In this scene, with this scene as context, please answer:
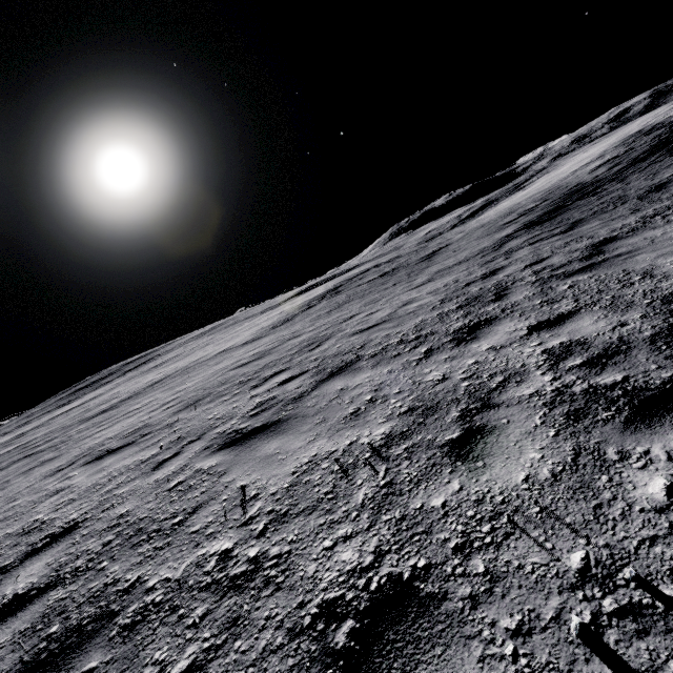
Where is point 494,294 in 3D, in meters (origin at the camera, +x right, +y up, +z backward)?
(2.89, 0.76, -6.14)

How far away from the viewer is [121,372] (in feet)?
180

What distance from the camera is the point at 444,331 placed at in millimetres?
5234

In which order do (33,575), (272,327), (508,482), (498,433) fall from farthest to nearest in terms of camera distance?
1. (272,327)
2. (33,575)
3. (498,433)
4. (508,482)

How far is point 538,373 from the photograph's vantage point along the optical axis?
9.77 ft

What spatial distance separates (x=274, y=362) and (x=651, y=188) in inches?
456

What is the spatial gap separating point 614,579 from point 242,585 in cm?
190

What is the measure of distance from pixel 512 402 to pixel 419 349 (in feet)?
7.26

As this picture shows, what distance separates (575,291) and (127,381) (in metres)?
38.3

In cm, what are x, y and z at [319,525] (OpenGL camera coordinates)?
(-12, -127, -226)

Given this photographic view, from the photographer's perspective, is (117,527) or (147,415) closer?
(117,527)

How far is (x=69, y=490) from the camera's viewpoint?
17.3 feet

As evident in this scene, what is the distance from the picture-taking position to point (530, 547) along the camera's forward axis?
1568 mm

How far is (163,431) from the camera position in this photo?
21.1 feet

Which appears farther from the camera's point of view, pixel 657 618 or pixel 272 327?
pixel 272 327

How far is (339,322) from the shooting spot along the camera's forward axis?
10.4 m

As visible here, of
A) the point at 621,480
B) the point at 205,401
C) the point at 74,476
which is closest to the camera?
the point at 621,480

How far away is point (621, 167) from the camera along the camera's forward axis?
14328 millimetres

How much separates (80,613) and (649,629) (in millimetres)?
3289

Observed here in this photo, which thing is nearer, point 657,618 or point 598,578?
point 657,618

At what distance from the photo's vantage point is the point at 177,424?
652 centimetres

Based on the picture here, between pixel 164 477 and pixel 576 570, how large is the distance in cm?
418

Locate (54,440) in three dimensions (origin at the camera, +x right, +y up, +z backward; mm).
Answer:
(-10659, -3910, -12703)
